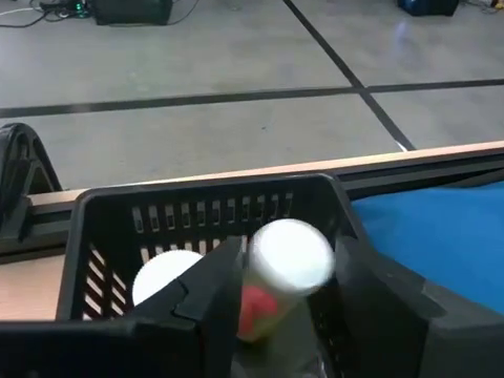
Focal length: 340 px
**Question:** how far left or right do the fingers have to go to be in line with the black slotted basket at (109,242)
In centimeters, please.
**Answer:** Close to 7.4 cm left.

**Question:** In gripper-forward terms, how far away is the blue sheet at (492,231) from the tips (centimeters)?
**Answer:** Something like 2.8 cm.

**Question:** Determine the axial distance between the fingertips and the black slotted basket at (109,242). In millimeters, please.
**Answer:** Around 29 mm forward.

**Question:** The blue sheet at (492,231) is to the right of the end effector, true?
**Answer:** Yep.

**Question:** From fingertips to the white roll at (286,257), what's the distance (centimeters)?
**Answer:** That's about 1.5 cm.

